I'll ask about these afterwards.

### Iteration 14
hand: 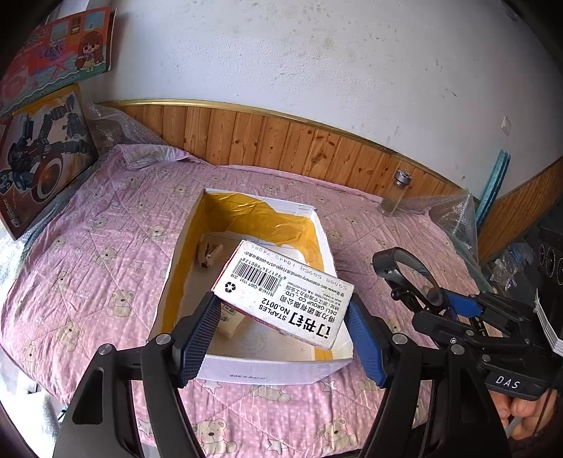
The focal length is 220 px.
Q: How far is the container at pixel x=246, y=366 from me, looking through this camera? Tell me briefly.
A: Around 0.195 metres.
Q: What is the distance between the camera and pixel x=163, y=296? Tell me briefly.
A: Looks like 0.224 metres.
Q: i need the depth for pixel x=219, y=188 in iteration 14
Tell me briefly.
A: Close to 0.623 metres.
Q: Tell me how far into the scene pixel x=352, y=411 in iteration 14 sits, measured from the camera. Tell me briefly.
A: Its depth is about 0.248 metres.

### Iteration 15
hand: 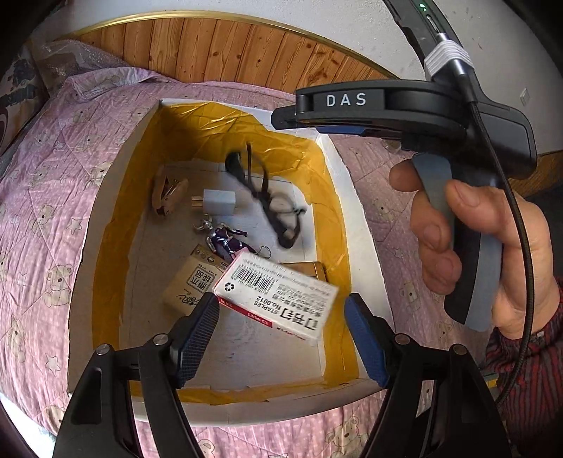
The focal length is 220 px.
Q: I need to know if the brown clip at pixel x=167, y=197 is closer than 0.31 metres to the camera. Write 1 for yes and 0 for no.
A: 1
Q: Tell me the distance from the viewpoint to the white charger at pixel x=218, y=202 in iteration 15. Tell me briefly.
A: 0.260 metres, roughly.
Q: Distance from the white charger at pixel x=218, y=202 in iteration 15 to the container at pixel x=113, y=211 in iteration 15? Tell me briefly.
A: Close to 0.134 metres.
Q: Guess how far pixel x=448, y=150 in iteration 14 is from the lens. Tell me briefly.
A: Looks like 0.695 metres.
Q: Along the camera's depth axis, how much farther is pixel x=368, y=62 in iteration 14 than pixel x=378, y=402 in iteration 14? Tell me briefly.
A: Depth difference is 0.242 metres.
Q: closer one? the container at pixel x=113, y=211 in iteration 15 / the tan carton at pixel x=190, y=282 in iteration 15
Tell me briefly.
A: the container
